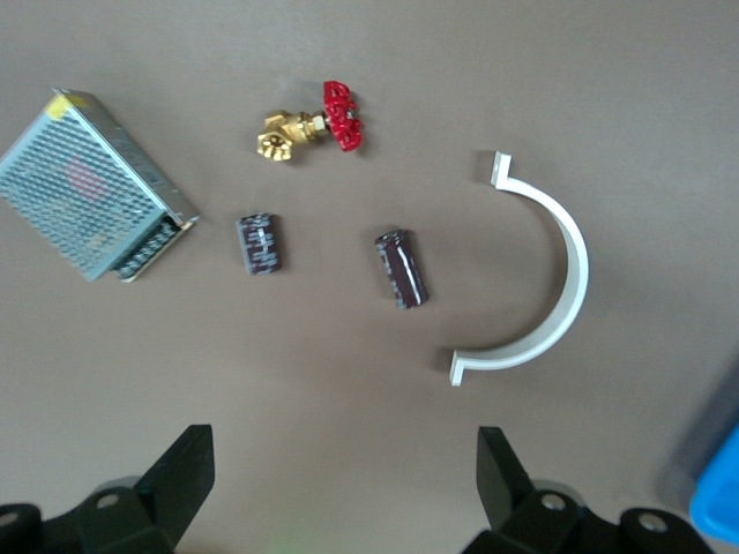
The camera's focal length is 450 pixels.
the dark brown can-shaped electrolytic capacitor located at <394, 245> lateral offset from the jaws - right 3 centimeters
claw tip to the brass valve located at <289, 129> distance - 25 centimeters
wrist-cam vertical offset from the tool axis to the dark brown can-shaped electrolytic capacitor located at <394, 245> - up 7 centimeters
